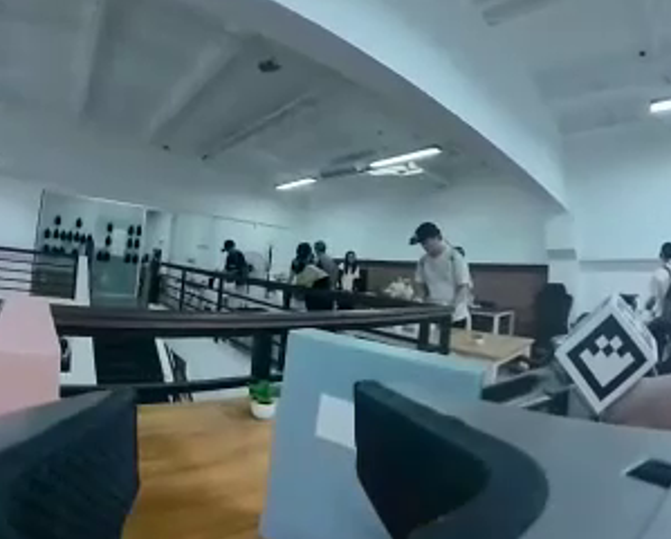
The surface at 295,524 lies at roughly 1.4 ft from the camera.
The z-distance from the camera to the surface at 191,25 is 8.8 ft.
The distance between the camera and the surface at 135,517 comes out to 1.3 ft.
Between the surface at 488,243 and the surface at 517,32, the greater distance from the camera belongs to the surface at 488,243.
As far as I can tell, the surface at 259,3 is 3.3 ft from the camera.
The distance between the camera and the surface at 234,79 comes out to 12.1 ft.
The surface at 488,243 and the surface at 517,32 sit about 10.8 ft from each other.
